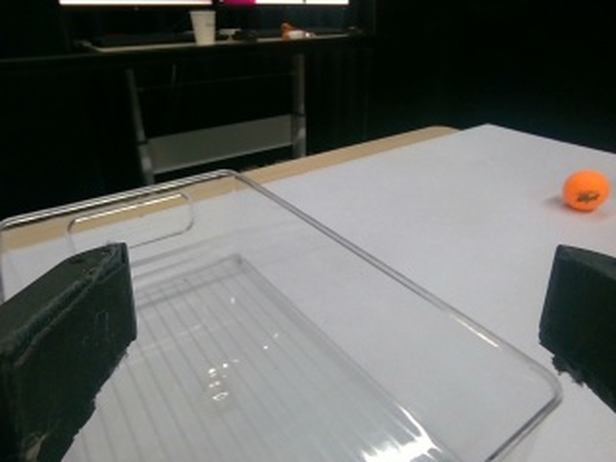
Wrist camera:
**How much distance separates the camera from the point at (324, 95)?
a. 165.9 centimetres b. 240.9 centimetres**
b

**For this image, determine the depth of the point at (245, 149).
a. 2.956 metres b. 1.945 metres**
b

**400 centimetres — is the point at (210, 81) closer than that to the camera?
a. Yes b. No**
a

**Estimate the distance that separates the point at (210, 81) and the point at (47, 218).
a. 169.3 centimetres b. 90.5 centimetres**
a

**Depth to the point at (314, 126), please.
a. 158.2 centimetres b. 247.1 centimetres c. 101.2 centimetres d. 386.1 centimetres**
b

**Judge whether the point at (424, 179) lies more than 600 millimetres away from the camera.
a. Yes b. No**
b

